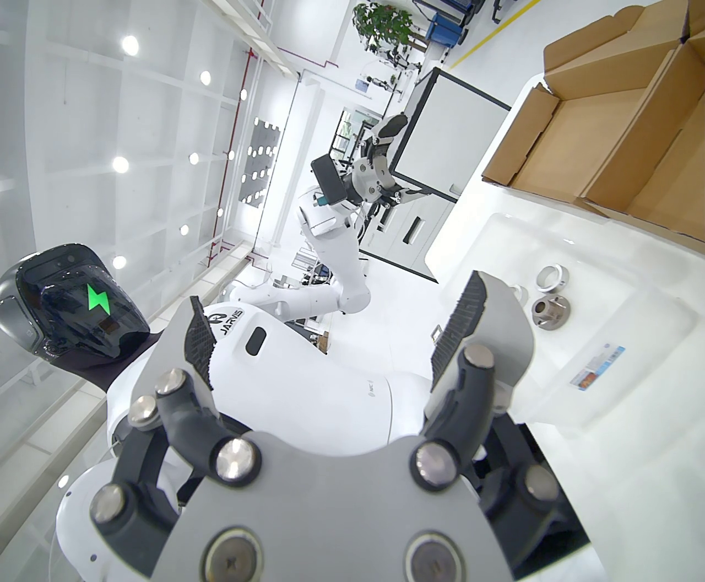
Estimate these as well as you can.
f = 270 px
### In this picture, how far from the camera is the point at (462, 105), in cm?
It's about 90.7 cm away.

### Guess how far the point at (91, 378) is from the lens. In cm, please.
44.7 cm or so.

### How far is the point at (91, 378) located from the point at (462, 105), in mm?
Roughly 1273 mm.

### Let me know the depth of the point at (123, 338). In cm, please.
It's 46.0 cm away.

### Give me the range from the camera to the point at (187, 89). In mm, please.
4140 mm, roughly.

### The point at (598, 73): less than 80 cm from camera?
yes

